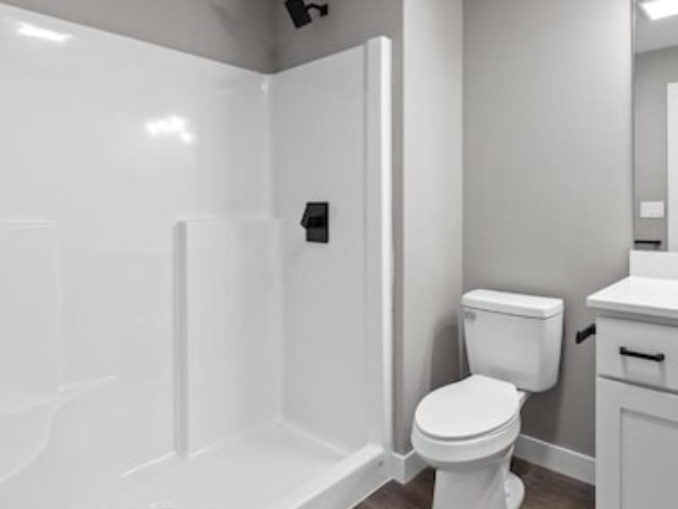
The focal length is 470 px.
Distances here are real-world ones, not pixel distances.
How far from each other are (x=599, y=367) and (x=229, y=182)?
5.91ft

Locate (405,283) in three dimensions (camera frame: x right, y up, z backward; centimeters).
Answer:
(29, -11, -196)

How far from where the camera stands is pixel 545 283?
6.29 ft

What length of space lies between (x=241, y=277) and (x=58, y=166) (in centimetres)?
85

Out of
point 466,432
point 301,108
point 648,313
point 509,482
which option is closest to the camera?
point 648,313

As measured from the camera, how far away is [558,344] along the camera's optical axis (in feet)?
5.98

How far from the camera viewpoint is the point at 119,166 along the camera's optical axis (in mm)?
2059

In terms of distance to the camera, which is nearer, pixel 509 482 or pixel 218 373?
pixel 509 482

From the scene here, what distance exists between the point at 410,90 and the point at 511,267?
903 mm

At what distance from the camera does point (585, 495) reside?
1.80m

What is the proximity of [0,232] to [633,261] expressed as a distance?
2238 mm

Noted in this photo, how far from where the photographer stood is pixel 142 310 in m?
2.16

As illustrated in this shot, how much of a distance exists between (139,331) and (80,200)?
574mm

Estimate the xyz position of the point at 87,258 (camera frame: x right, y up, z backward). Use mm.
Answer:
(-920, 4, -2013)

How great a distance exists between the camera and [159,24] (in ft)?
6.99

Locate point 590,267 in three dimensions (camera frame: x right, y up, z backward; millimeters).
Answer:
(1039, -55, -1768)

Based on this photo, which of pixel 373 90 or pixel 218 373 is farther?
pixel 218 373

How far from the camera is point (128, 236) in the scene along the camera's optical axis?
82.7 inches

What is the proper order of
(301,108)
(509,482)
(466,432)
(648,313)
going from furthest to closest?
(301,108) → (509,482) → (466,432) → (648,313)

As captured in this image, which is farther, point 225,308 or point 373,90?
point 225,308

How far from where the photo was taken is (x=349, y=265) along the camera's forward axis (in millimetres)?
2112

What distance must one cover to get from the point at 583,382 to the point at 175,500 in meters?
1.68

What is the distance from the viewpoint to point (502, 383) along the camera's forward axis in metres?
1.84
